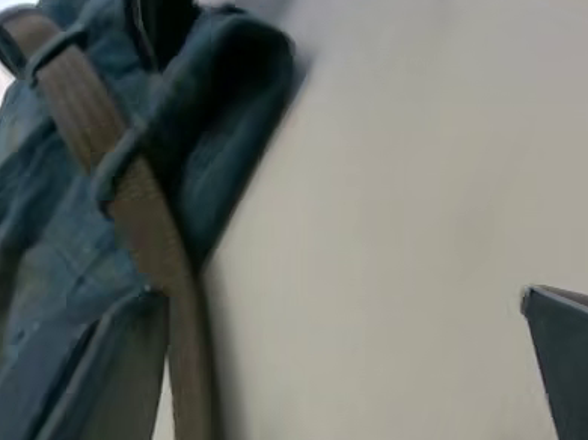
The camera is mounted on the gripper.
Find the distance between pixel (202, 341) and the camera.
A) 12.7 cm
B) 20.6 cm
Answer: B
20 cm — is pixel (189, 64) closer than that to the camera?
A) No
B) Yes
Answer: A
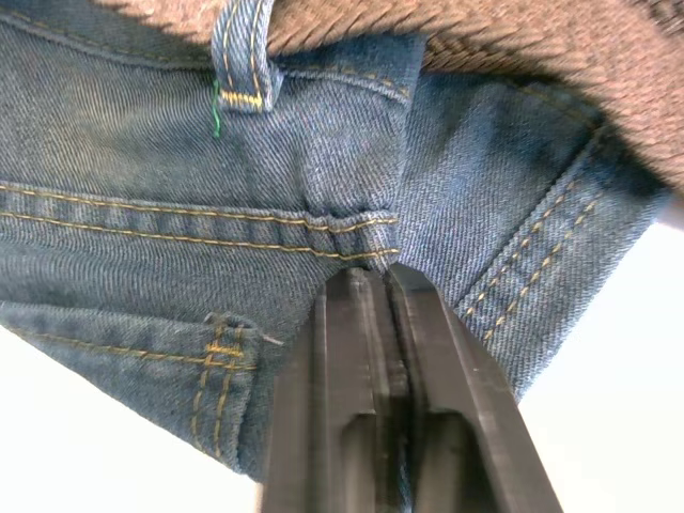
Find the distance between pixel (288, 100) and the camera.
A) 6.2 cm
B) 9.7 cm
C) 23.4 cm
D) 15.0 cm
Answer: B
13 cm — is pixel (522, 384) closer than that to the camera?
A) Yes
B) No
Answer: A
